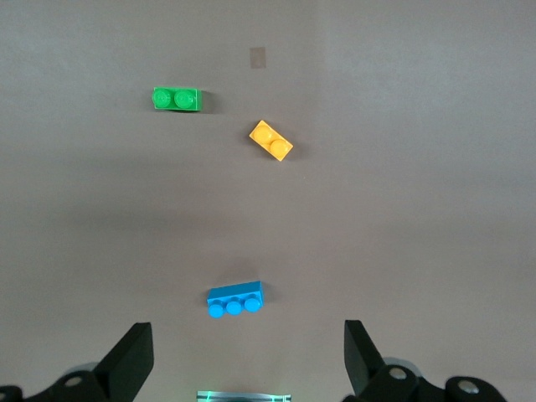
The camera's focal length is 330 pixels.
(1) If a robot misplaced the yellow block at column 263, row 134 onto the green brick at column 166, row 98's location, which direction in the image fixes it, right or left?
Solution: right
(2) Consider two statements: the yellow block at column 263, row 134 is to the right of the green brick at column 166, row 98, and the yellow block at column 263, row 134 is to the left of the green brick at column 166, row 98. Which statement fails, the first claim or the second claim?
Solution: the second claim
